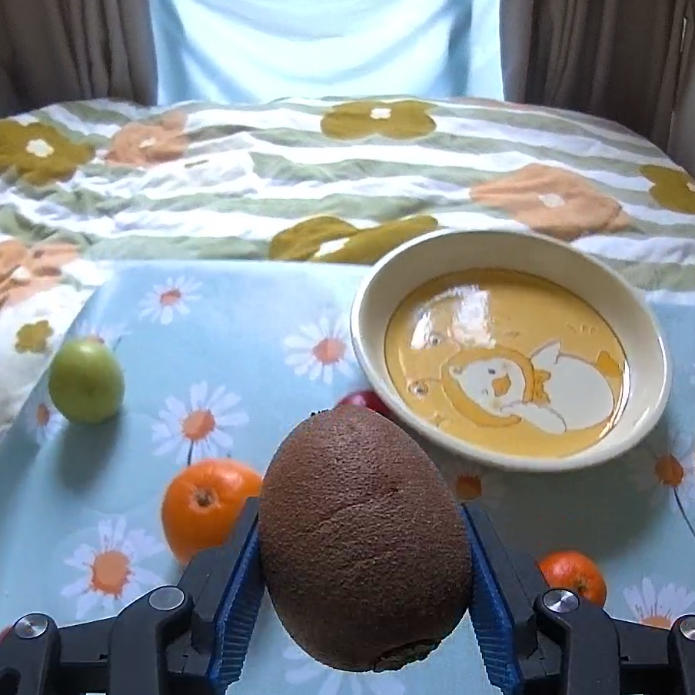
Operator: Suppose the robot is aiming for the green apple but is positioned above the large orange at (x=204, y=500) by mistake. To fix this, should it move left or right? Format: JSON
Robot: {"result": "left"}
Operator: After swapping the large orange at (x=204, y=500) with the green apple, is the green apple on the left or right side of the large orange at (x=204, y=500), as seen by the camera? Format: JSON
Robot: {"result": "right"}
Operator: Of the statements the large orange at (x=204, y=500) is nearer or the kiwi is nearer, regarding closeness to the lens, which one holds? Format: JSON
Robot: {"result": "the kiwi is nearer"}
